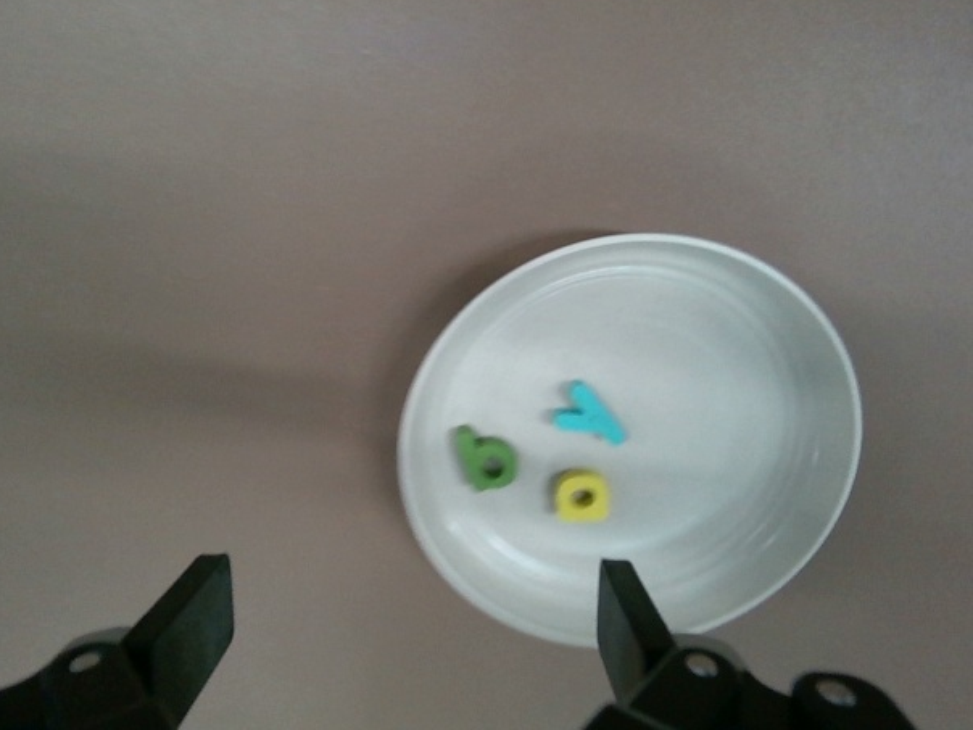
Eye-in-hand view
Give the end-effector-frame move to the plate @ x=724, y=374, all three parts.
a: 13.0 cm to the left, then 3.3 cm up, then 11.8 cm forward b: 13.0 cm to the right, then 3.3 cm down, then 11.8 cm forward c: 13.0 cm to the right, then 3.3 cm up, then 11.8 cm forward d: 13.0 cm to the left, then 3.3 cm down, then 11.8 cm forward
c: 13.0 cm to the right, then 3.3 cm up, then 11.8 cm forward
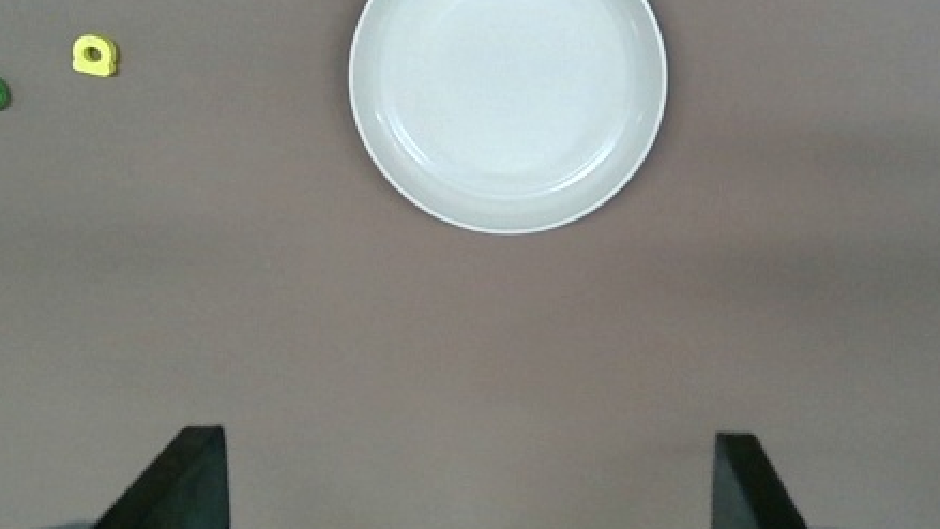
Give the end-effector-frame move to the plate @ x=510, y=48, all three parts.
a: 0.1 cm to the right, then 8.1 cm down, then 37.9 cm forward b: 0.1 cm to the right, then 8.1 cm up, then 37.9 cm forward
b: 0.1 cm to the right, then 8.1 cm up, then 37.9 cm forward
